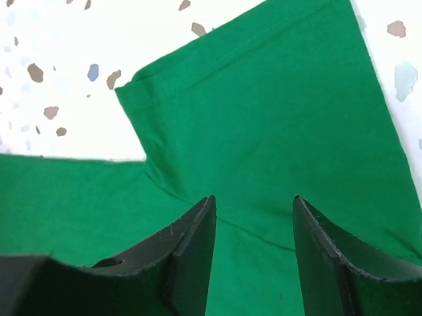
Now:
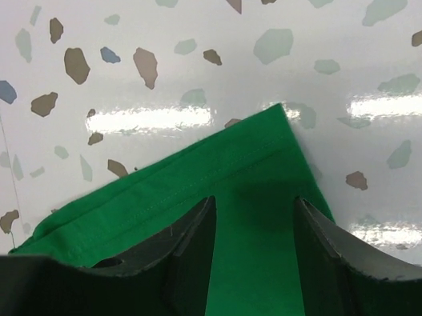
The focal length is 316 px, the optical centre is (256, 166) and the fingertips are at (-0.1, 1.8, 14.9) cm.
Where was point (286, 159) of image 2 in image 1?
[336, 10]
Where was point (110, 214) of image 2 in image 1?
[189, 65]
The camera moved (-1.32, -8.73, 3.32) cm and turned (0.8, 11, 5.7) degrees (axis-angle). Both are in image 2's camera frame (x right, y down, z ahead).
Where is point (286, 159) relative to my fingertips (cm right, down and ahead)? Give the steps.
In image 1: (336, 10)
Lens distortion: small
With the camera's turn undone = (336, 10) rotated by (-0.8, -11, -5.7) degrees = (258, 15)
Shift in y = 15 - 159 = -144 px
Pixels from centre = 15 - 166 = -151 px
Depth = (focal length * move down - pixels from centre * move ahead) / shift = (316 * (-8.73) - (-151) * 3.32) / (-144) = (-2758.68 - (-501.32)) / (-144) = -2257.36 / (-144) = 15.7 cm
Right of the camera = (x - centre x) * depth / focal length = (286 - 256) * 15.7 / 316 = 1.5 cm
Down from the camera = (y - centre y) * depth / focal length = (159 - 166) * 15.7 / 316 = -0.3 cm
Offset = (right, down, depth) - fingertips = (1.5, -0.3, 15.7) - (-0.1, 1.8, 14.9) = (1.6, -2.1, 0.8) cm
If I closed now, would that point be between the fingertips? no
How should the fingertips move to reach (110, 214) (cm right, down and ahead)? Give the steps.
In image 1: (189, 65)
Lens distortion: small
With the camera's turn undone = (189, 65) rotated by (-0.8, -11, -5.7) degrees = (112, 74)
Shift in y = 74 - 214 = -140 px
Pixels from centre = 74 - 166 = -92 px
Depth = (focal length * move down - pixels from centre * move ahead) / shift = (316 * (-8.73) - (-92) * 3.32) / (-140) = (-2758.68 - (-305.44)) / (-140) = -2453.24 / (-140) = 17.5 cm
Right of the camera = (x - centre x) * depth / focal length = (110 - 256) * 17.5 / 316 = -8.1 cm
Down from the camera = (y - centre y) * depth / focal length = (214 - 166) * 17.5 / 316 = 2.7 cm
Offset = (right, down, depth) - fingertips = (-8.1, 2.7, 17.5) - (-0.1, 1.8, 14.9) = (-8.0, 0.9, 2.6) cm
If I closed now, would that point be between the fingertips? no
